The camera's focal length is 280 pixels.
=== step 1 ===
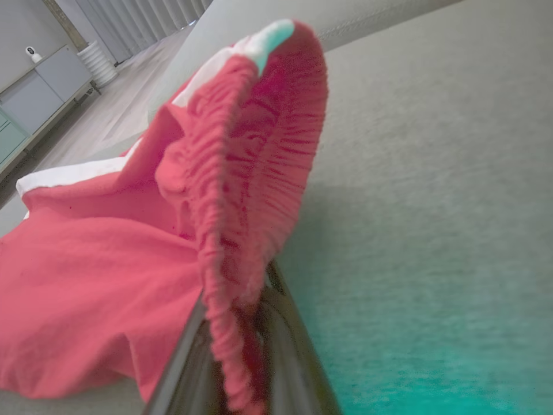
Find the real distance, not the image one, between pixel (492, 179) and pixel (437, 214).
0.9 inches
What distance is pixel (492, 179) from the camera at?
4.3 inches
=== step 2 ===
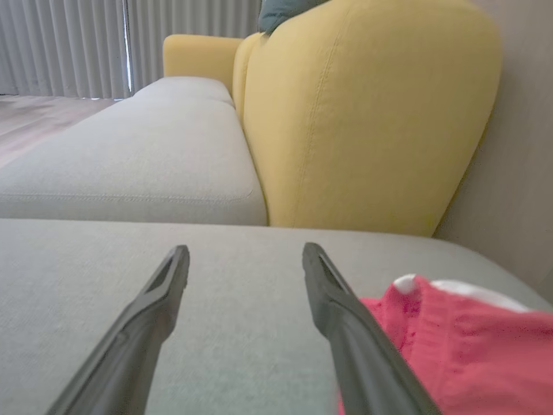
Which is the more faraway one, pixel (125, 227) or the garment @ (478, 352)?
Pixel (125, 227)
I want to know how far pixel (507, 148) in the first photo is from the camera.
4.5 inches
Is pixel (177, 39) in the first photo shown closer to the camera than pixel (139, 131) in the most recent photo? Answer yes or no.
No
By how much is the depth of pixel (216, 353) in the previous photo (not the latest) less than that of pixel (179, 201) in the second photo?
17.4 inches
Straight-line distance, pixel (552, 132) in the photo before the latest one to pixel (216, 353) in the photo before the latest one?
5.5 inches
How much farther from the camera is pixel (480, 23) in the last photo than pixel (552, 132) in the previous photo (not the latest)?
11.9 inches
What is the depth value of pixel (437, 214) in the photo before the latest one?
4.2 inches
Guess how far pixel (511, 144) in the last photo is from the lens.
17.3 inches
